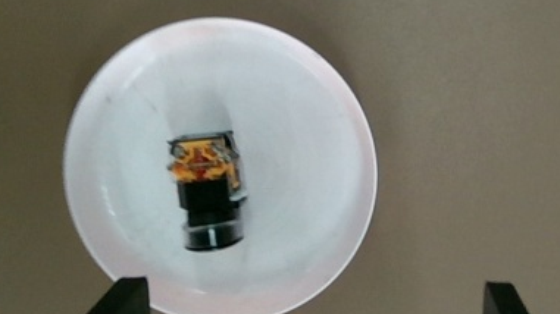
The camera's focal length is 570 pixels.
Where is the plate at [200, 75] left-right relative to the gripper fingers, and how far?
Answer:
Something like 3.3 in left.
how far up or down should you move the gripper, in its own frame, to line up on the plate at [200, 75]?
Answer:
It's 1.8 in up in the gripper's frame.
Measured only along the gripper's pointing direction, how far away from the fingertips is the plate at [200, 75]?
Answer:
Approx. 7.4 in.
